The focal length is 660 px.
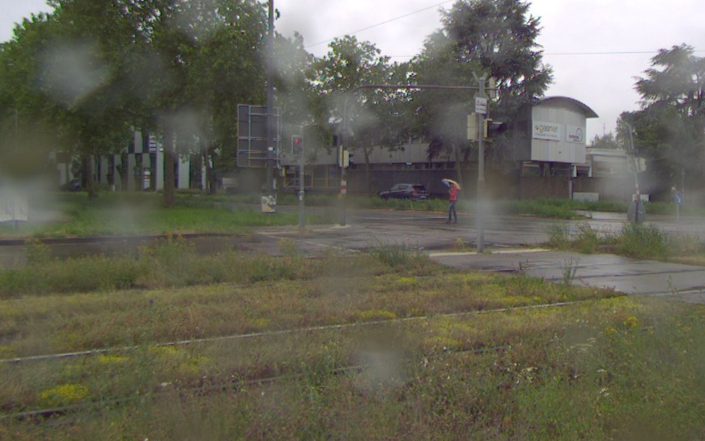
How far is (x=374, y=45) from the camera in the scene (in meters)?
57.9

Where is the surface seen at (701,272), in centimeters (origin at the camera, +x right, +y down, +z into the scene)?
(572, 82, 1051)

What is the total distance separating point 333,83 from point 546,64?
1856 centimetres

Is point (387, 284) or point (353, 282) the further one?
point (353, 282)

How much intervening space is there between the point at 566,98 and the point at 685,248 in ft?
163

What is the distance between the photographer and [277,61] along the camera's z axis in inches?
1494

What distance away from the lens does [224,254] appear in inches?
420

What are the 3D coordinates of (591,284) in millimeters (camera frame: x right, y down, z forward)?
(3240, 839, 8774)

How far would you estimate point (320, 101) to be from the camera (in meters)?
54.7

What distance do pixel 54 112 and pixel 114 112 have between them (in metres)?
9.13

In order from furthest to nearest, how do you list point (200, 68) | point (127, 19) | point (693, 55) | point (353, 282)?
point (693, 55), point (127, 19), point (200, 68), point (353, 282)

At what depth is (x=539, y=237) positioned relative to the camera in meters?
15.8

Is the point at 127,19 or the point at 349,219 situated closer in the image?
the point at 349,219

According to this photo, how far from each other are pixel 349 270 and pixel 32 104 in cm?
3393

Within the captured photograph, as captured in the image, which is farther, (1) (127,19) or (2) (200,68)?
(1) (127,19)

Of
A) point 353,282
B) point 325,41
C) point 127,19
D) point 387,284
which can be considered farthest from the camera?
point 325,41

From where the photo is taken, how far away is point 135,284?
9215mm

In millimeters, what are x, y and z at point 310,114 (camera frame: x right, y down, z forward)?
(-4203, -10405, 67292)

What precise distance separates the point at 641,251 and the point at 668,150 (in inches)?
1546

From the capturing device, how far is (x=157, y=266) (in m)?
10.1

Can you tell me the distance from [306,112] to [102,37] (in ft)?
99.0

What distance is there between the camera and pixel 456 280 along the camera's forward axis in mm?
8624

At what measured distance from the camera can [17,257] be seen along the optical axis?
30.3 feet
